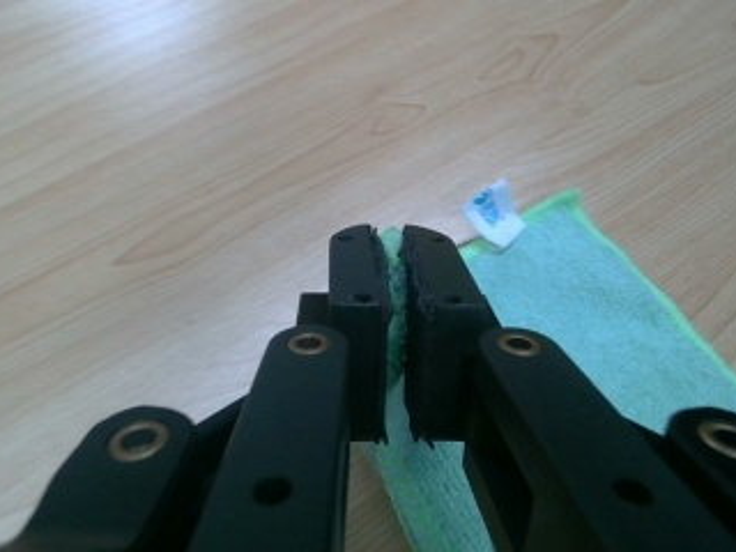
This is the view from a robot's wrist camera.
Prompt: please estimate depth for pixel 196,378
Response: About 7.0 inches

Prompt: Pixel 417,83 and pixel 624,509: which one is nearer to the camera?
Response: Pixel 624,509

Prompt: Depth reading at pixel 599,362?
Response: About 8.0 inches

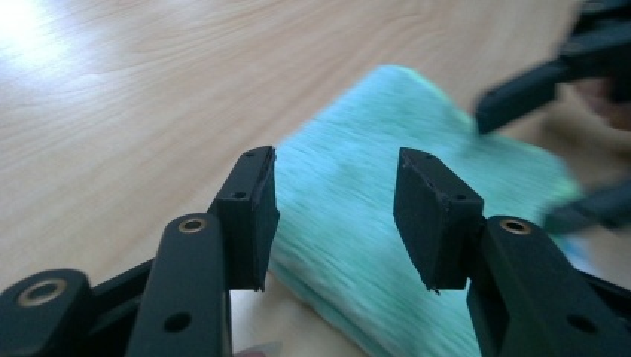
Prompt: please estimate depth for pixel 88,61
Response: About 7.4 inches

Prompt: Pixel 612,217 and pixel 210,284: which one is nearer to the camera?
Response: Pixel 210,284

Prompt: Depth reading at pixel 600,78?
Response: About 5.7 inches

